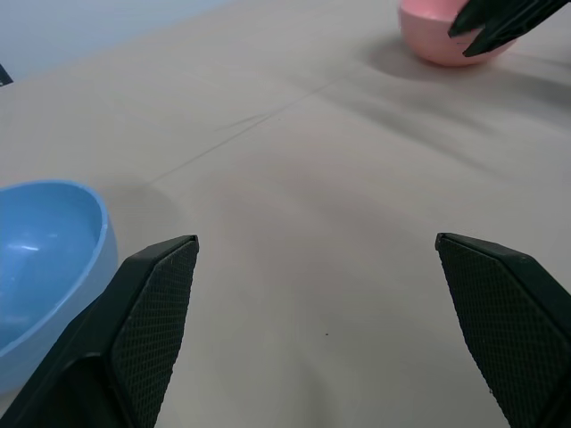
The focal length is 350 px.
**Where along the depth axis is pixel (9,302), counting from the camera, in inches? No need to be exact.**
8 in

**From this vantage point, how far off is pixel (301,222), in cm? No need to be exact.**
24 cm

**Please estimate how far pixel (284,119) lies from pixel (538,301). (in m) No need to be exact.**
0.31 m

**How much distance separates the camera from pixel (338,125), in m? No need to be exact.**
0.33 m

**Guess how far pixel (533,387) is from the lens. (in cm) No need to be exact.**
6 cm

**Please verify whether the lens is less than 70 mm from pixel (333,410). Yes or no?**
no

